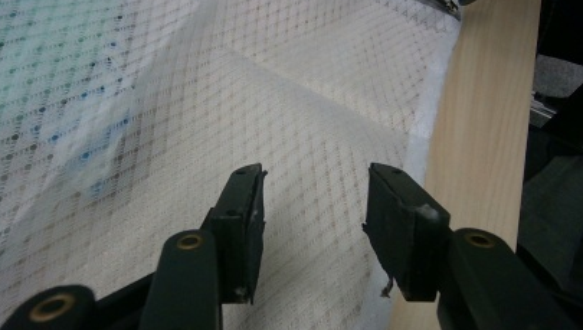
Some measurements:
Check if the point at (x=405, y=121) is closer to camera than the point at (x=304, y=326).
[A] No [B] Yes
A
What's the z-distance of the point at (x=232, y=123) from the camera?
[A] 24 cm [B] 10 cm [C] 7 cm [D] 16 cm
D
Estimate depth: the point at (x=366, y=52).
[A] 9 cm [B] 20 cm [C] 13 cm
B
Depth of the point at (x=422, y=290) from the viewer?
[A] 7 cm [B] 5 cm [C] 3 cm [D] 11 cm
A
Given the point at (x=380, y=304) and the point at (x=570, y=189), return the one farther from the camera.
[A] the point at (x=380, y=304) [B] the point at (x=570, y=189)
B
How much distance lies between the point at (x=304, y=326) and the point at (x=380, y=304), point to point?
[A] 3 cm [B] 5 cm
A
